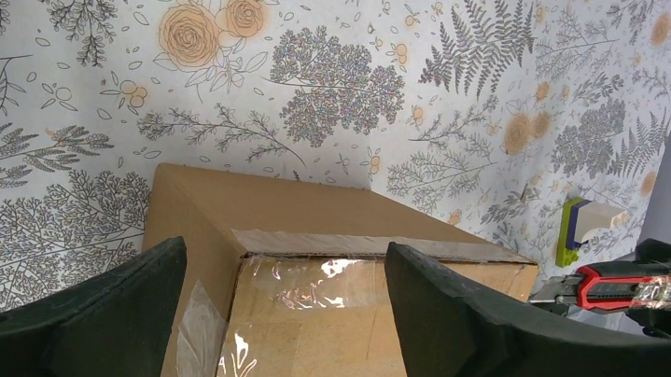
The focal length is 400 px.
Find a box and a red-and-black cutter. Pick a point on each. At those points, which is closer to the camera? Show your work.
Box: pixel (275, 232), depth ≈ 17.2 cm
Red-and-black cutter: pixel (600, 288), depth ≈ 24.4 cm
Comparison: 17.2 < 24.4
Answer: box
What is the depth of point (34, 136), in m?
0.24
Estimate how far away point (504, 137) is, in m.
0.43
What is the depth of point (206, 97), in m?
0.28
